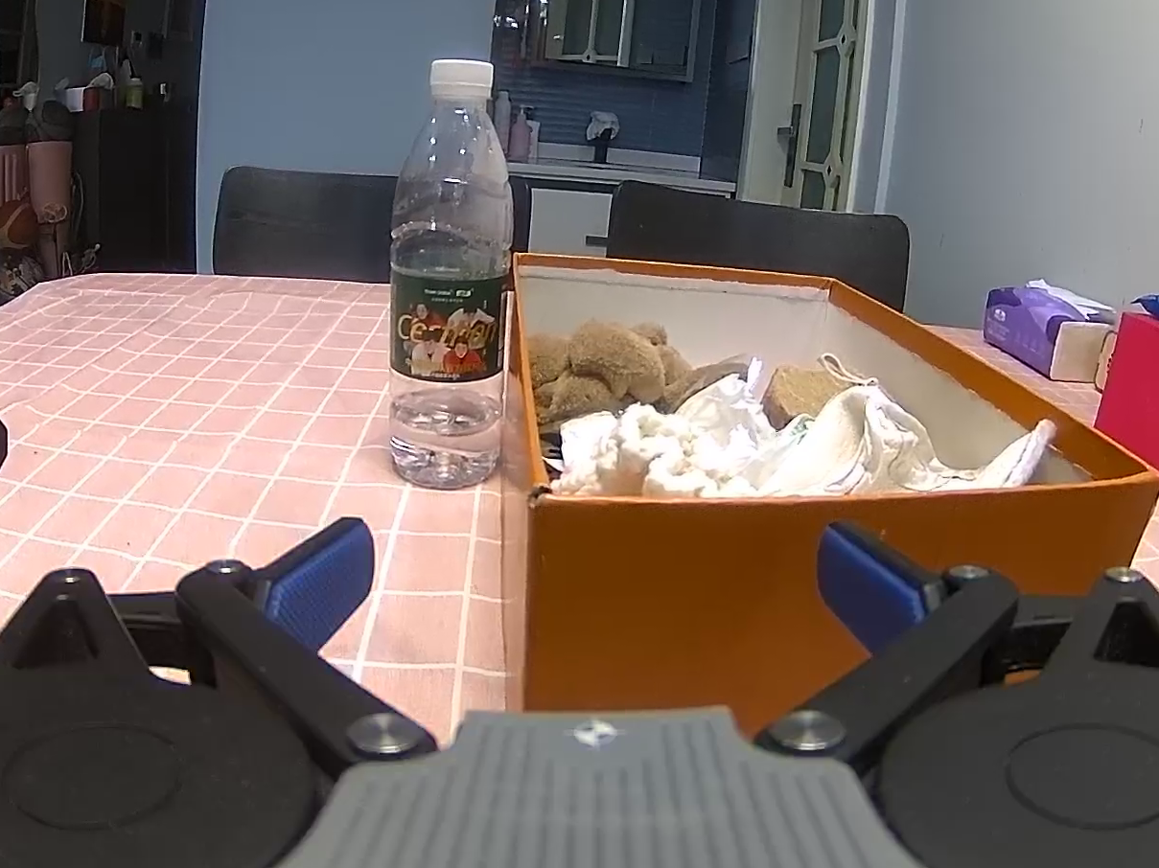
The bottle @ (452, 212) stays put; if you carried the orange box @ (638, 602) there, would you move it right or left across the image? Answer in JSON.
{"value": "left"}
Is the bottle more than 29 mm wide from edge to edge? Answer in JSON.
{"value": true}
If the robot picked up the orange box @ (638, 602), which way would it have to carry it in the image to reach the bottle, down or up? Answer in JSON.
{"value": "up"}
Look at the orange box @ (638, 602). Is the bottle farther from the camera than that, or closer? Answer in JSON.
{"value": "farther"}
